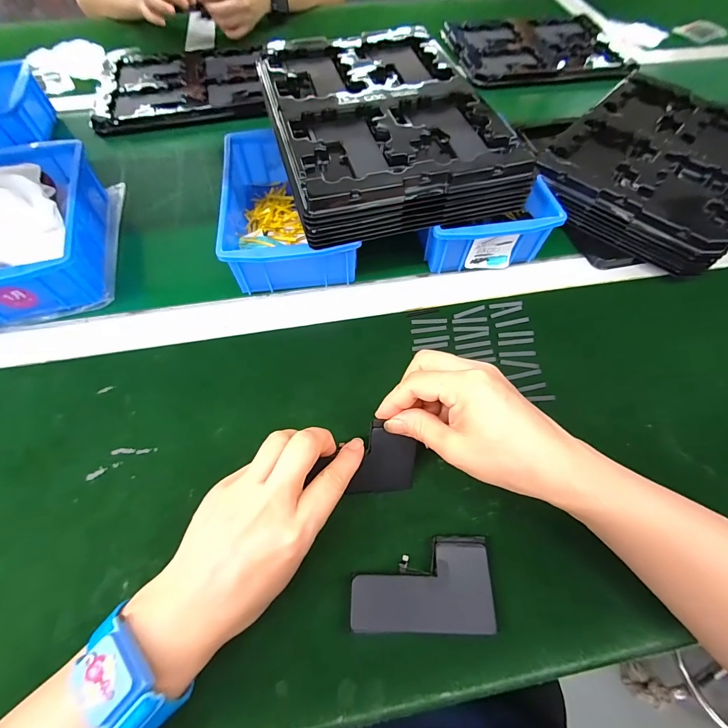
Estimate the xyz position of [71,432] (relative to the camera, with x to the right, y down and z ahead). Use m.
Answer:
(-0.247, 0.058, 0.298)

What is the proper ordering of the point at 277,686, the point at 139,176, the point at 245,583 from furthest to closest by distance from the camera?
the point at 139,176 > the point at 277,686 > the point at 245,583

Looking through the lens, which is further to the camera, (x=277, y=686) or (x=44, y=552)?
(x=44, y=552)

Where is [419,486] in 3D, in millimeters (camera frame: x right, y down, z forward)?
(45, 98, 282)

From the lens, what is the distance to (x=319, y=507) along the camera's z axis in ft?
0.69

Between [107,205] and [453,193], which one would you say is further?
[107,205]

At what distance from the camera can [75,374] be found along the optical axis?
12.99 inches

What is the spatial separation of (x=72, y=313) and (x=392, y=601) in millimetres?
459

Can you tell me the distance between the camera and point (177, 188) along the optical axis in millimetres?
451

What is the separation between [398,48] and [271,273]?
33.0 cm

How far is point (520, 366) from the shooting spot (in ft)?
1.09

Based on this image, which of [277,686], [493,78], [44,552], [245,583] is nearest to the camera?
[245,583]

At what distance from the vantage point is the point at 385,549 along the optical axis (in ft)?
0.83

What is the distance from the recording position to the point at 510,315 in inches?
14.20

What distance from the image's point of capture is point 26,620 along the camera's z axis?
241 mm

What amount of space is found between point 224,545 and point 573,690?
40.04 inches

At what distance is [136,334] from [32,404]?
3.94 inches

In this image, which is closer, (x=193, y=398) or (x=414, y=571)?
(x=414, y=571)

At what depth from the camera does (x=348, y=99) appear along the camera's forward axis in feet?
1.18

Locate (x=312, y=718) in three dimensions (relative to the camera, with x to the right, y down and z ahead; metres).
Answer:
(-0.032, 0.219, 0.217)

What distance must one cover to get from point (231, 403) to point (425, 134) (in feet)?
1.02

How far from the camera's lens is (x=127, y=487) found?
279 millimetres

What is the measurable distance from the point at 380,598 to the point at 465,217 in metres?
0.42
